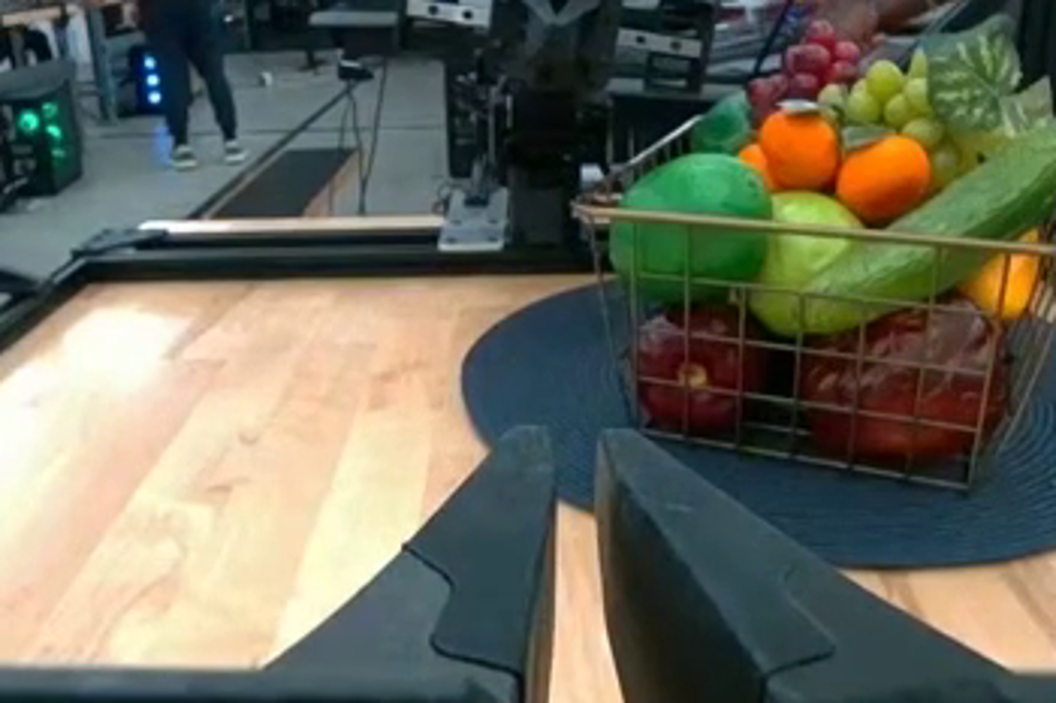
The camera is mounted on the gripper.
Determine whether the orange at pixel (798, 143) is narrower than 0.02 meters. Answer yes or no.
No
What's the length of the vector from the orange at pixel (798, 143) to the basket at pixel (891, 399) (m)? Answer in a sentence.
I'd say 0.133 meters.
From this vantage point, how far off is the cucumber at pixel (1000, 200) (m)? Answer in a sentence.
The cucumber at pixel (1000, 200) sits about 0.429 meters away.
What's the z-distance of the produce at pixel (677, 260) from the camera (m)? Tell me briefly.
About 0.438 meters from the camera.
